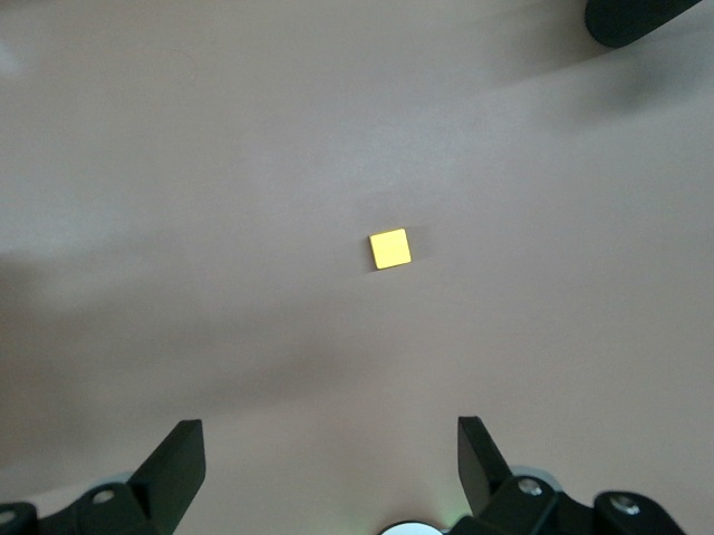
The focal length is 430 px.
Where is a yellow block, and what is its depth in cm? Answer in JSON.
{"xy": [391, 245], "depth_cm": 63.1}
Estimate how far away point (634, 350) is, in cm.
70.1
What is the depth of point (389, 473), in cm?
71.8
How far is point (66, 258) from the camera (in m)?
0.656
